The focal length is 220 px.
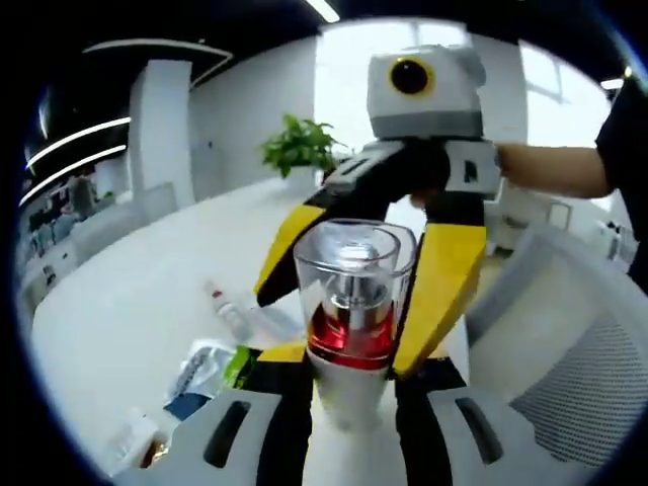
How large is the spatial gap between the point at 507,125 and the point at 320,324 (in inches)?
99.70

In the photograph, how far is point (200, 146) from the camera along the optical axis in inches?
92.57

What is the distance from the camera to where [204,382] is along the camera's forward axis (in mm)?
154

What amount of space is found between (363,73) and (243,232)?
85.93 inches

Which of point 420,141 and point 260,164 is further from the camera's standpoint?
point 260,164

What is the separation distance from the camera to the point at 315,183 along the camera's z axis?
0.94m

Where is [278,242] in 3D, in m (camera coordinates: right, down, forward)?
(-0.032, -0.003, 0.099)

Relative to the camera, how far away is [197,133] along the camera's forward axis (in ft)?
7.45

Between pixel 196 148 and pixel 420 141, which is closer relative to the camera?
pixel 420 141

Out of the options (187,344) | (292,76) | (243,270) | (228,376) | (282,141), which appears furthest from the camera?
(292,76)

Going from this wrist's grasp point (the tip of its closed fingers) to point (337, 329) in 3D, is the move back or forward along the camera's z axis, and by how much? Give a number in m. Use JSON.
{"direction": "back", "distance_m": 0.054}

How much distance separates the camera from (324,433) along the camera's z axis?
12.9cm

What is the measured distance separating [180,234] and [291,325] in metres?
0.58

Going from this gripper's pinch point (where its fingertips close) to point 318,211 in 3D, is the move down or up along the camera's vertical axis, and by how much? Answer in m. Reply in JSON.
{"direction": "up", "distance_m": 0.068}

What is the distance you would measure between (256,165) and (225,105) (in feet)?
3.44

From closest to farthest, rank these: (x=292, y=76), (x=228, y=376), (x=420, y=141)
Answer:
(x=420, y=141)
(x=228, y=376)
(x=292, y=76)

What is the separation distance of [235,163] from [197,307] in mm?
2731

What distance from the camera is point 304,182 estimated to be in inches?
34.27

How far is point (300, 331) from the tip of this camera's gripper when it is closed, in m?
0.10

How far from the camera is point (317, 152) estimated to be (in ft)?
2.69

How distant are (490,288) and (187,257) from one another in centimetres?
57.8

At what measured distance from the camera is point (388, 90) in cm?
10.4

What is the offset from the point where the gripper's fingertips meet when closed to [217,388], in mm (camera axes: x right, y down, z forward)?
(-124, 87, 27)

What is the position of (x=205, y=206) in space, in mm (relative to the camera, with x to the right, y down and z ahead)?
(-676, -210, 862)

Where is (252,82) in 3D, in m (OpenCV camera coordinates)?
(-1.144, -2.063, 1.871)

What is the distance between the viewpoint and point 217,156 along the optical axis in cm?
238.3

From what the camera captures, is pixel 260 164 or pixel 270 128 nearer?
pixel 270 128
